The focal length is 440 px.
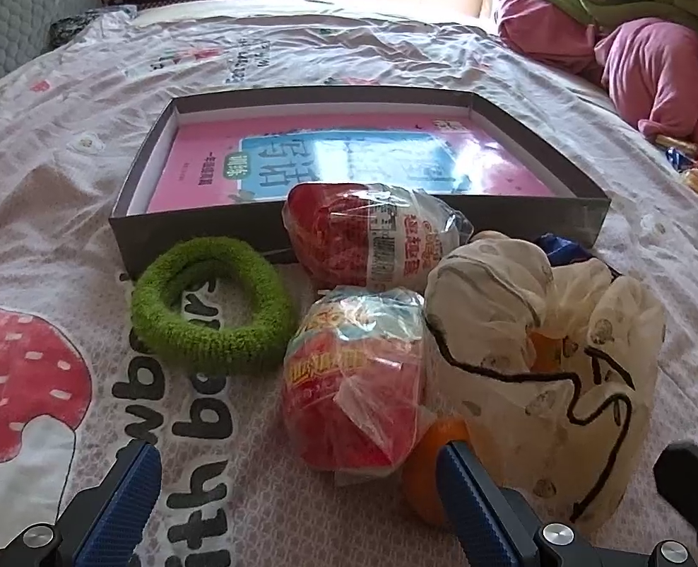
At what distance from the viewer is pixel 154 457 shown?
0.334ft

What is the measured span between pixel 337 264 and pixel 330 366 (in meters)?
0.067

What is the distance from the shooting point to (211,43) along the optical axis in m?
0.637

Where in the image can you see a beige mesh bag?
[543,355]

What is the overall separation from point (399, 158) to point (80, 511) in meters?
0.313

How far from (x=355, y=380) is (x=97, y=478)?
0.099 m

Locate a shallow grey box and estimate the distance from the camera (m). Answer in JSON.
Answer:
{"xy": [197, 231], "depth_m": 0.205}

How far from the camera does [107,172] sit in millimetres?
302

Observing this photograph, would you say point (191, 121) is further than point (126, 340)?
Yes

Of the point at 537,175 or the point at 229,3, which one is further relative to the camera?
the point at 229,3

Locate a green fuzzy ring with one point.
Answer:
[211,305]

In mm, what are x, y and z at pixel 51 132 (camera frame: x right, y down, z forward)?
(-289, -161, 344)

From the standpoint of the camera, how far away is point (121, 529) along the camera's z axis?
0.244 ft

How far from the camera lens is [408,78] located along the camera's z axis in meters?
0.548

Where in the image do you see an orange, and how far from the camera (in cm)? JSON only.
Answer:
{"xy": [430, 468], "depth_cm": 12.0}

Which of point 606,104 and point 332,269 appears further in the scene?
point 606,104

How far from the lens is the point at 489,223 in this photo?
0.780 ft

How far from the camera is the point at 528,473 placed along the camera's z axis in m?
0.113

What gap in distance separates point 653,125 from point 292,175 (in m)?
0.614

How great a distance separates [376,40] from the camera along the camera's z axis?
67.5cm

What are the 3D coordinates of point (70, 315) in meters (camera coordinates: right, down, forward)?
(-0.131, 0.013, 0.176)
